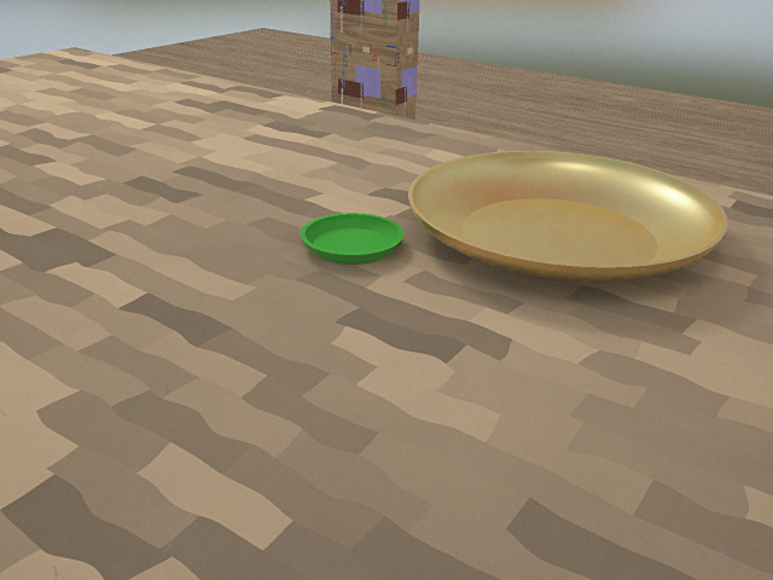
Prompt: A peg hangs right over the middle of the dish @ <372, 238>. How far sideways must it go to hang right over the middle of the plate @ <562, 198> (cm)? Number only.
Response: 12.2

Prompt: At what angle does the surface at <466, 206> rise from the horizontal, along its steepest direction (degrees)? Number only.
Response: 22

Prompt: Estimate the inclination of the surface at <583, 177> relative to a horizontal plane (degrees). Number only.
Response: 34

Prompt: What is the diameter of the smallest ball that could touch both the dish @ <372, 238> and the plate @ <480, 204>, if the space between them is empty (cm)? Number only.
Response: 1.1

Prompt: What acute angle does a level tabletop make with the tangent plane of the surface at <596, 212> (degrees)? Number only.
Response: 1

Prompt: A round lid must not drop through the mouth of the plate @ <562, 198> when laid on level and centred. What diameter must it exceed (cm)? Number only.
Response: 17.4

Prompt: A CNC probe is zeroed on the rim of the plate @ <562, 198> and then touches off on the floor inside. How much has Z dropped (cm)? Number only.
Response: 2.2

